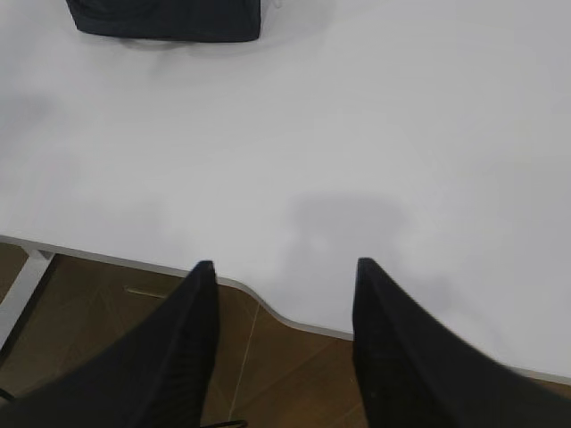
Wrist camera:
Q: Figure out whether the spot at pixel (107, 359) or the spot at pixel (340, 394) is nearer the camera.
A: The spot at pixel (107, 359)
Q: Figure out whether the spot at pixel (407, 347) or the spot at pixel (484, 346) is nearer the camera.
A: The spot at pixel (407, 347)
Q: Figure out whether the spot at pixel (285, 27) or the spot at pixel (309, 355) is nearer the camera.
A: The spot at pixel (285, 27)
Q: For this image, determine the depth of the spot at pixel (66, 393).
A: 63 mm
